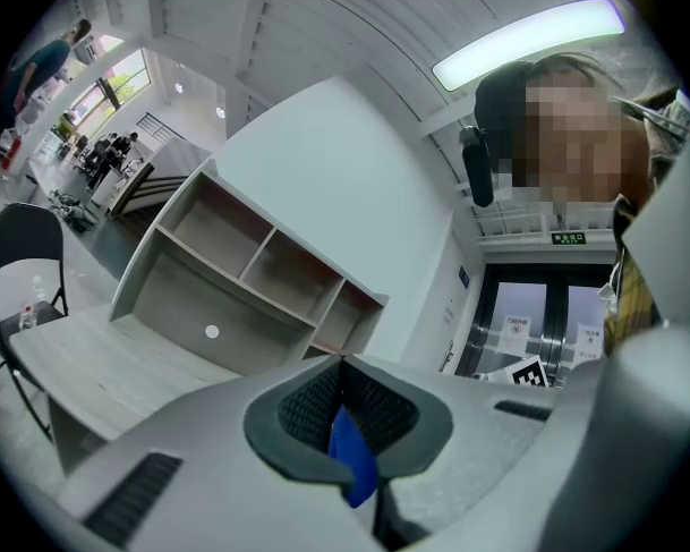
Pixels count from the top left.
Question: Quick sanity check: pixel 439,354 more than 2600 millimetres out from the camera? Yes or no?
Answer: no

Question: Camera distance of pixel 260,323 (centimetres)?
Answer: 62.2 centimetres.

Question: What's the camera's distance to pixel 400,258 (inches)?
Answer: Around 40.9 inches.

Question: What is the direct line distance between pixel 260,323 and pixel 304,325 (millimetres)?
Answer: approx 178 millimetres

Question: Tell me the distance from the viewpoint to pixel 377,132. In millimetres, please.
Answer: Around 934 millimetres.

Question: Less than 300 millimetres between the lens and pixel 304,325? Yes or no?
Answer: no

